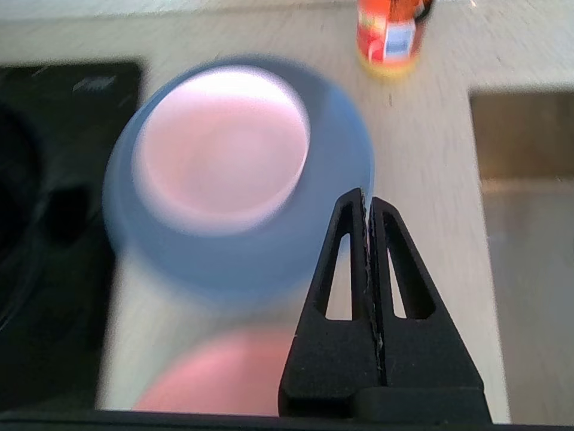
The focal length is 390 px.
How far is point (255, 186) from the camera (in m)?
0.292
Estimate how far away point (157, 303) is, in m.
0.292
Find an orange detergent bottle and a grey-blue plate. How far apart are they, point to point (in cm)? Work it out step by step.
Orange detergent bottle: at (378, 52), depth ≈ 31.8 cm
Grey-blue plate: at (243, 270), depth ≈ 28.5 cm
Gap across the image ≈ 20.3 cm
Depth gap = 31.8 - 28.5 = 3.3 cm
Total distance = √(gap across the image² + depth gap²) = √(20.3² + 3.3²) = 20.6 cm
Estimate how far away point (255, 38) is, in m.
0.361
